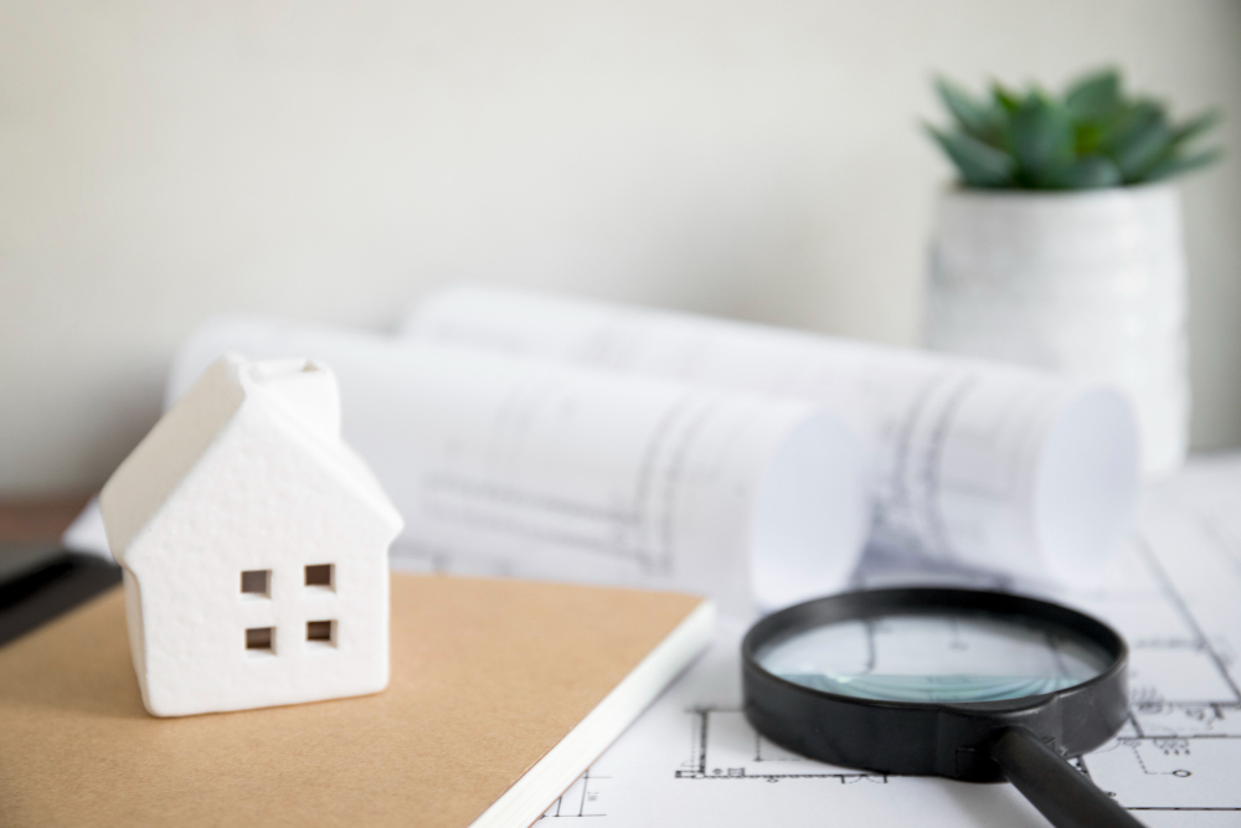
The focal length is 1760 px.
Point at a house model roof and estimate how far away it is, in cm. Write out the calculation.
Position in the image: (216, 431)
Endpoints: (104, 486), (338, 411)
Span in the image = √((338 - 104)² + (486 - 411)²) = 246 px
True span ≈ 5.4 cm
Depth = focal length · true span / span in the image = 1760 · 5.4 / 246 = 38.6 cm
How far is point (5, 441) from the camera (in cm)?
65.3
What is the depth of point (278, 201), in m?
0.666
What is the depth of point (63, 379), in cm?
65.5
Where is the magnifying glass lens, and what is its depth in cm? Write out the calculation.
Position in the image: (935, 658)
Endpoints: (758, 658), (1113, 658)
Span in the image = 1113 - 758 = 355 px
True span ≈ 8.2 cm
Depth = focal length · true span / span in the image = 1760 · 8.2 / 355 = 40.7 cm
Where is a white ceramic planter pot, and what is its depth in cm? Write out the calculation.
Position in the image: (1071, 294)
Endpoints: (940, 212), (1185, 364)
Span in the image = √((1185 - 940)² + (364 - 212)²) = 288 px
True span ≈ 9.7 cm
Depth = focal length · true span / span in the image = 1760 · 9.7 / 288 = 59.3 cm
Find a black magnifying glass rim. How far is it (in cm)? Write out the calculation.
Position in the image: (931, 721)
Endpoints: (745, 692), (1124, 692)
Span in the image = 1124 - 745 = 379 px
True span ≈ 8.2 cm
Depth = focal length · true span / span in the image = 1760 · 8.2 / 379 = 38.1 cm
